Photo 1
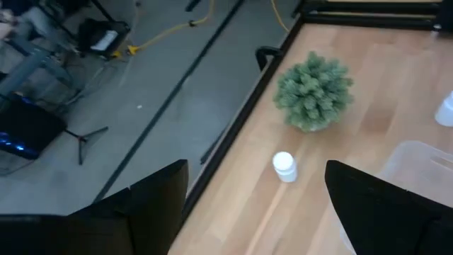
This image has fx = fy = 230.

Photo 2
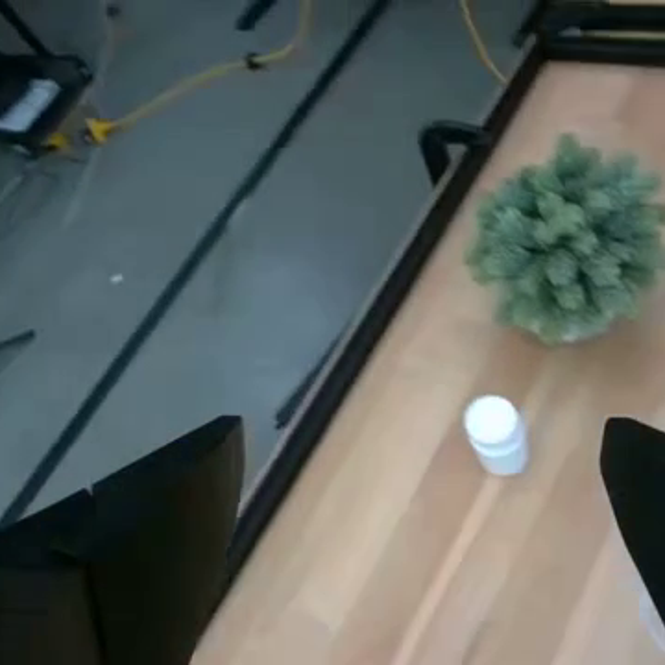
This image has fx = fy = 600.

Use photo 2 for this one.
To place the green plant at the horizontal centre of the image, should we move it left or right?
left
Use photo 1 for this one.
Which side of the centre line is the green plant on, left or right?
right
